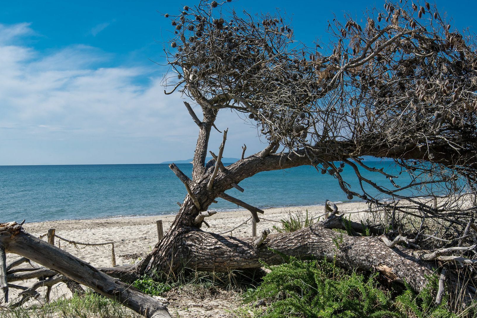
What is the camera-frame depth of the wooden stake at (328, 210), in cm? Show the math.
Edge pixels: (327, 199), (326, 218)
Physical size across the line of sight ≈ 34.0 cm
Size in the image = √((327 - 326)² + (218 - 199)²) = 19 px
Focal length ≈ 340 px
Distance from the camera = focal length × physical size / size in the image = 340 × 34.0 / 19 = 608.4 cm
